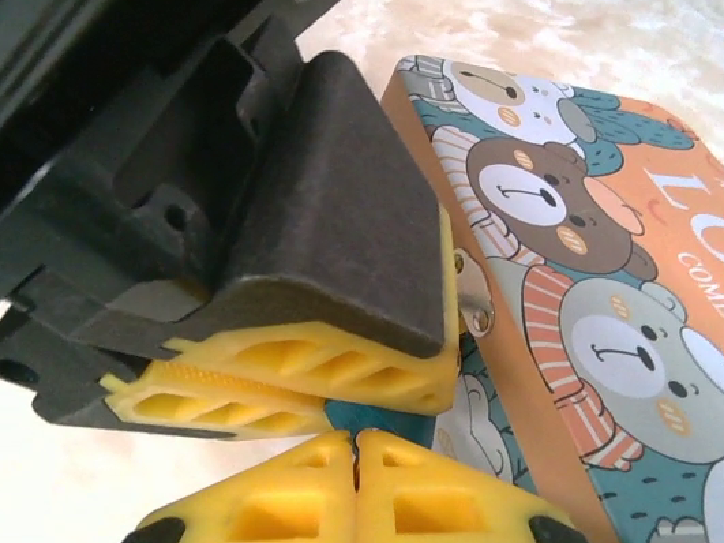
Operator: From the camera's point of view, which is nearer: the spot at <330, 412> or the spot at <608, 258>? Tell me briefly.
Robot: The spot at <330, 412> is nearer.
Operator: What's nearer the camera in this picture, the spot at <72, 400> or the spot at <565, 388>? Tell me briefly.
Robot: The spot at <72, 400> is the nearer one.
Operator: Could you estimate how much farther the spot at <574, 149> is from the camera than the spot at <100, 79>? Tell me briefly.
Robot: Something like 12.8 centimeters.
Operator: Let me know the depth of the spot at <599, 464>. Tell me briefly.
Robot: Its depth is about 10.7 centimeters.
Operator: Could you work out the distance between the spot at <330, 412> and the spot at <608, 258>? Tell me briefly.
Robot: Roughly 9.4 centimeters.
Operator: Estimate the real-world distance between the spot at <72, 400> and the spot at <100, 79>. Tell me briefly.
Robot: That's roughly 4.8 centimeters.
